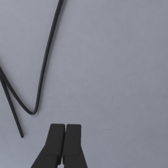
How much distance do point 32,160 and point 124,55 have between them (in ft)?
0.850

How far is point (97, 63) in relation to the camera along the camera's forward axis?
0.199 m

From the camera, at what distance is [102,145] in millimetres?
264

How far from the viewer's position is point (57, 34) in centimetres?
18.4

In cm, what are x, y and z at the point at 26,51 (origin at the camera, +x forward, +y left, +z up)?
(19.4, 7.7, 4.4)

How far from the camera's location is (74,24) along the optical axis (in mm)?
179

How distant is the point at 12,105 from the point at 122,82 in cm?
17.2

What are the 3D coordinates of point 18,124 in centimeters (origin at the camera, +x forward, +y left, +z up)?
(24.3, 10.9, -6.7)

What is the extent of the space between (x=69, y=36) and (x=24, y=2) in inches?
2.50

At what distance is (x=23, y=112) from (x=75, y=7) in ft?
0.574

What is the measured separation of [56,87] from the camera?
0.217 m

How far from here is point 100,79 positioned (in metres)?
0.209

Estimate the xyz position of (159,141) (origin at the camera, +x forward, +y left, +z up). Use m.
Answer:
(0.258, -0.131, -0.100)

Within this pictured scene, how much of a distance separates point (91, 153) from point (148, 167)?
0.117 m

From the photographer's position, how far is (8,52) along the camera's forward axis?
0.195m

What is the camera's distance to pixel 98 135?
10.03 inches

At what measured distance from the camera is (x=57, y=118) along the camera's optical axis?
0.240m
